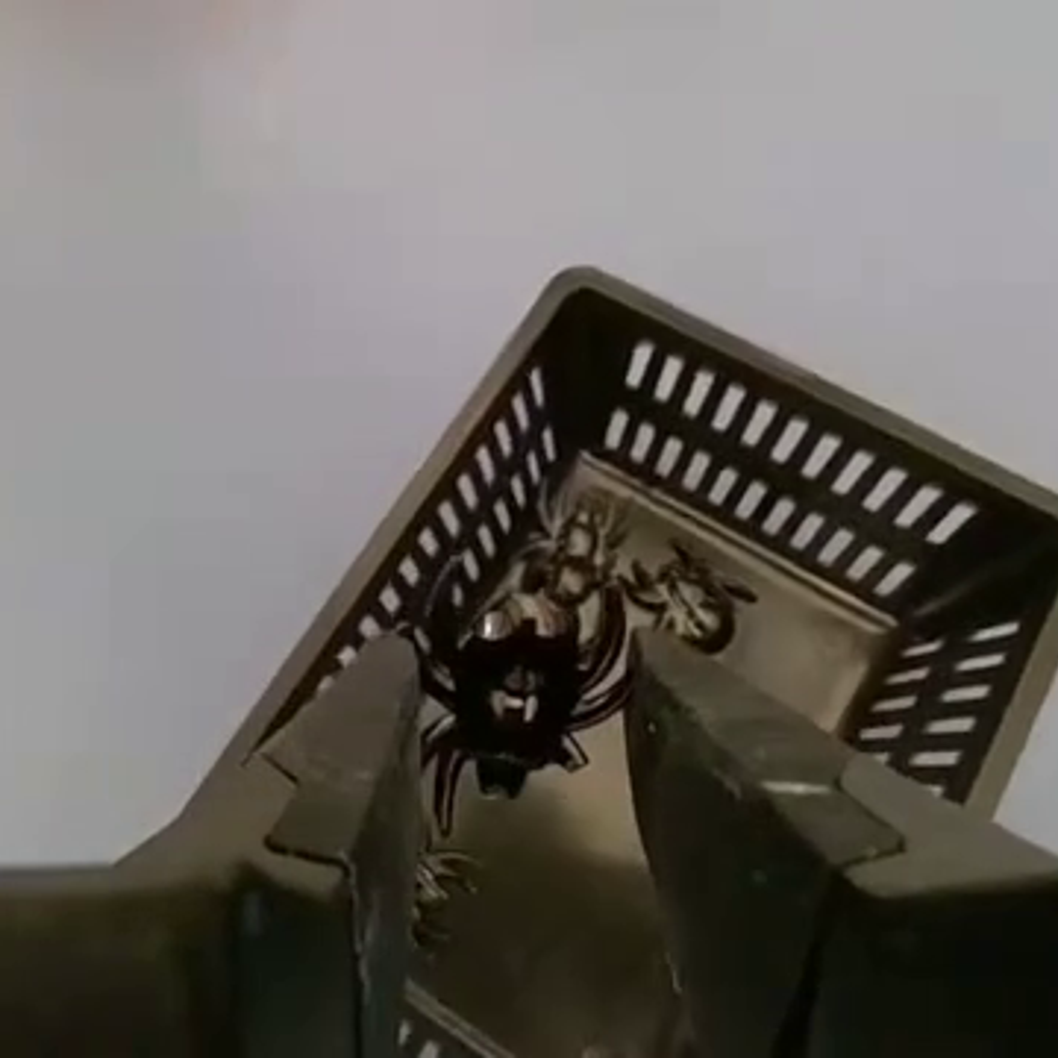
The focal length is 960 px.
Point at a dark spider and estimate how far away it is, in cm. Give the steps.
Pixel: (683, 592)
Endpoints: (633, 563), (735, 627)
Size in the image = sqrt((735 - 633)**2 + (627 - 563)**2) = 120 px
Actual size ~ 2.7 cm
Depth = focal length * actual size / size in the image = 960 * 2.7 / 120 = 21.6 cm
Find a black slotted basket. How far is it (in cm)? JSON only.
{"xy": [930, 559], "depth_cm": 19.4}
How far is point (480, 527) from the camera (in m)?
0.208
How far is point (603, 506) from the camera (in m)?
0.229
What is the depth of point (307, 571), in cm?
23.4
